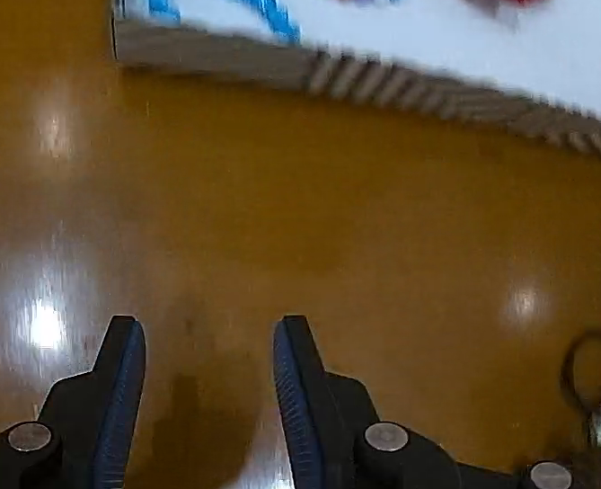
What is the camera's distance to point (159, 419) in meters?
0.18

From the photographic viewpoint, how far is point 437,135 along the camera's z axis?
0.799 feet

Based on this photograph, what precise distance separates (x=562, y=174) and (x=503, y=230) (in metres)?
0.05

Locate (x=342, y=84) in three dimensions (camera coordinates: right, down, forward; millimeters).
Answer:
(18, -64, 217)

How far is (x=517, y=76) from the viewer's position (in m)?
0.27

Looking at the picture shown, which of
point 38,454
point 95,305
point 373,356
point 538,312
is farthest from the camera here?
point 538,312

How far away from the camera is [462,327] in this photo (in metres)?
0.22

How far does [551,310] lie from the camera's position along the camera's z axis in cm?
23.4

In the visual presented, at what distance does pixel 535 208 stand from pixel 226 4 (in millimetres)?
172

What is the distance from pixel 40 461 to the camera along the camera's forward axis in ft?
0.23

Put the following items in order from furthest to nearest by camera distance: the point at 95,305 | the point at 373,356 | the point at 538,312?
the point at 538,312 > the point at 373,356 > the point at 95,305

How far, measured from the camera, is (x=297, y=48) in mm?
193

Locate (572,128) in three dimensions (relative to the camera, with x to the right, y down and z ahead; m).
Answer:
(0.132, -0.052, 0.238)

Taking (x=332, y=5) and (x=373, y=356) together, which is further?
(x=332, y=5)

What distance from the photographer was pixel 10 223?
0.19 m

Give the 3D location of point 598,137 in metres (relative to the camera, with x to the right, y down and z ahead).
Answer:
(0.153, -0.049, 0.246)

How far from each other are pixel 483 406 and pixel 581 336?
0.213ft

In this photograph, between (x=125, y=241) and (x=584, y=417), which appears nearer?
(x=125, y=241)

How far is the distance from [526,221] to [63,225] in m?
0.20

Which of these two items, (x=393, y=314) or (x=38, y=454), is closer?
(x=38, y=454)

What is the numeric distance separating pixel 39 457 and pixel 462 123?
229 mm

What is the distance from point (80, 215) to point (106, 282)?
0.03m

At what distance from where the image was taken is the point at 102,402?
0.09m
